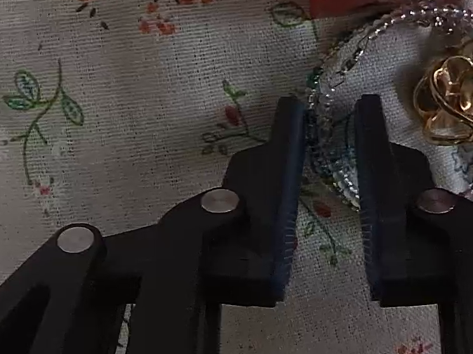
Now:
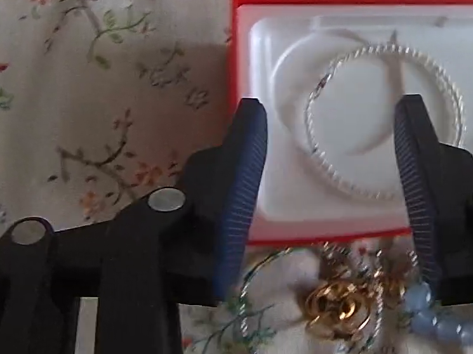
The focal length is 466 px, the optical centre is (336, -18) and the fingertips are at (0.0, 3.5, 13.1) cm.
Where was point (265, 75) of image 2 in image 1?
out of view
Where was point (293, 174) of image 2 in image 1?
out of view
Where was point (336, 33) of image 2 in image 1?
out of view
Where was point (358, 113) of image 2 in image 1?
out of view
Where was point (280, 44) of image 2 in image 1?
out of view
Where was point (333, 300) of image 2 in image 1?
[450, 85]
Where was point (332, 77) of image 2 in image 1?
out of view
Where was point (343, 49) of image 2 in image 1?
out of view
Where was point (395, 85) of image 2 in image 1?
out of view
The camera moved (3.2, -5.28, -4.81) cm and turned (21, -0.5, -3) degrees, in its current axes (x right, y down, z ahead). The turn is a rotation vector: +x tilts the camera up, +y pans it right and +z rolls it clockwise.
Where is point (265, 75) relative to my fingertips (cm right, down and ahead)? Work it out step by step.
Same point in image 1: out of view, so can't triangulate
Depth by eye ≈ 17.1 cm
Right of the camera = (x − centre x) × depth / focal length = (265 − 336) × 17.1 / 466 = -2.6 cm
Down from the camera = (y − centre y) × depth / focal length = (75 − (-18)) × 17.1 / 466 = 3.4 cm
Offset = (right, down, depth) − fingertips = (-2.6, 3.4, 17.1) − (0.0, 3.5, 13.1) = (-2.6, -0.1, 4.0) cm
Is that point where the fingertips would close? no
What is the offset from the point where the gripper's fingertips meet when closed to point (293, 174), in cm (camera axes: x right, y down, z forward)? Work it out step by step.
Same point in image 1: out of view, so can't triangulate
Depth by eye ≈ 15.3 cm
Right of the camera ≈ -1.5 cm
Down from the camera ≈ 6.7 cm
Offset = (right, down, depth) − fingertips = (-1.5, 6.7, 15.3) − (0.0, 3.5, 13.1) = (-1.5, 3.2, 2.2) cm
Is that point where the fingertips would close? no
